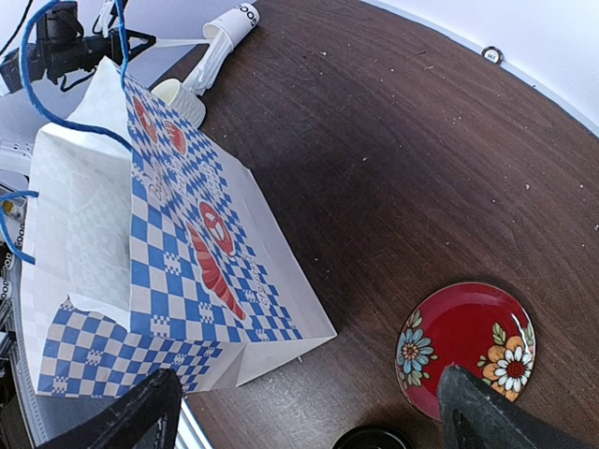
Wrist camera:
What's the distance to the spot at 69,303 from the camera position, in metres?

~0.148 metres.

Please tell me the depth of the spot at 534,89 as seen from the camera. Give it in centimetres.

~37.4 centimetres.

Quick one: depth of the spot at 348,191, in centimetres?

~41.5 centimetres.

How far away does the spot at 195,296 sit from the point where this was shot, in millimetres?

~164 millimetres.

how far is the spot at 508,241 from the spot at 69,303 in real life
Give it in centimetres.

~42.1 centimetres.

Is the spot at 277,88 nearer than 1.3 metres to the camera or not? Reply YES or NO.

YES.

